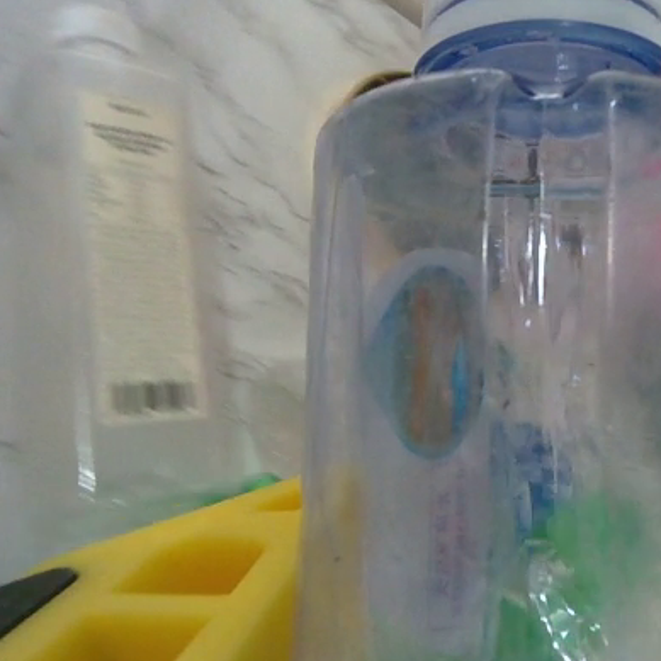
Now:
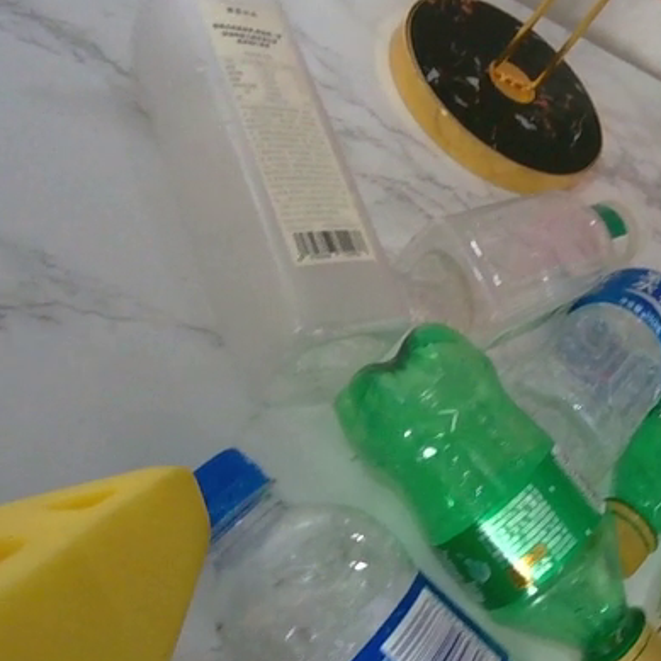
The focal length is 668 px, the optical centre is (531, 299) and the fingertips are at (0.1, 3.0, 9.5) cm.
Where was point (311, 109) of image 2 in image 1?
[179, 231]
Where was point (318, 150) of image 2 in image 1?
[172, 282]
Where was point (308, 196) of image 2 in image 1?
[142, 338]
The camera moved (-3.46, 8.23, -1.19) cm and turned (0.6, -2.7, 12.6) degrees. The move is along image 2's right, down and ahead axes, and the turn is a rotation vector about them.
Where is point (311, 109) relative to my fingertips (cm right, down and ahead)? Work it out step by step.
Same point in image 1: (179, 231)
Lens distortion: small
Corrected for the turn = (179, 231) rotated by (-0.6, 2.7, -12.6) degrees = (213, 313)
Shift in y = 313 − 109 = 204 px
Pixels from centre = 313 − 299 = 14 px
Depth = (focal length × move down − pixels from centre × move ahead) / shift = (668 × 8.23 − 14 × (-1.19)) / 204 = (5497.64 − (-16.66)) / 204 = 5514.3 / 204 = 27.0 cm
Right of the camera = (x − centre x) × depth / focal length = (311 − 531) × 27.0 / 668 = -8.9 cm
Down from the camera = (y − centre y) × depth / focal length = (109 − 299) × 27.0 / 668 = -7.7 cm
From the fingertips = (right, down, depth) − fingertips = (-8.9, -7.7, 27.0) − (0.1, 3.0, 9.5) = (-9.0, -10.7, 17.5) cm
Is that point where the fingertips would close? no
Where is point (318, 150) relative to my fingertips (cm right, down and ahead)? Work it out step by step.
Same point in image 1: (172, 282)
Lens distortion: small
Corrected for the turn = (172, 282) rotated by (-0.6, 2.7, -12.6) degrees = (217, 363)
Shift in y = 363 − 150 = 213 px
Pixels from centre = 363 − 299 = 64 px
Depth = (focal length × move down − pixels from centre × move ahead) / shift = (668 × 8.23 − 64 × (-1.19)) / 213 = (5497.64 − (-76.16)) / 213 = 5573.8 / 213 = 26.2 cm
Right of the camera = (x − centre x) × depth / focal length = (318 − 531) × 26.2 / 668 = -8.4 cm
Down from the camera = (y − centre y) × depth / focal length = (150 − 299) × 26.2 / 668 = -5.8 cm
From the fingertips = (right, down, depth) − fingertips = (-8.4, -5.8, 26.2) − (0.1, 3.0, 9.5) = (-8.5, -8.8, 16.7) cm
Is that point where the fingertips would close? no
